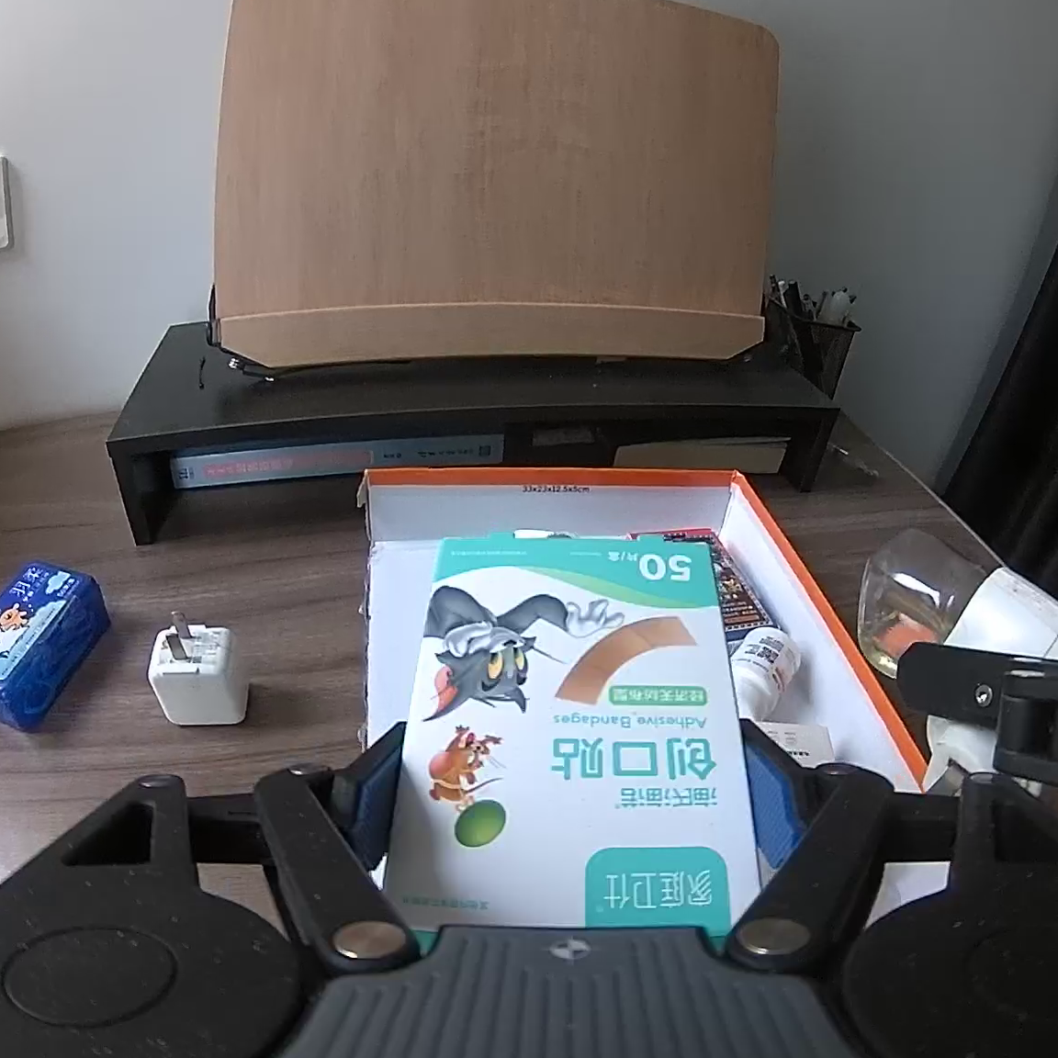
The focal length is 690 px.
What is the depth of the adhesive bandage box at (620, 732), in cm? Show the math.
True span ≈ 6.5 cm
Endpoints: (408, 727), (740, 736)
Span in the image = √((740 - 408)² + (736 - 727)²) = 332 px
Distance = focal length · true span / span in the image = 690 · 6.5 / 332 = 13.5 cm
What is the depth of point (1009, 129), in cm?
55.4
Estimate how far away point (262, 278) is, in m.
0.367
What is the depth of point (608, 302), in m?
0.446
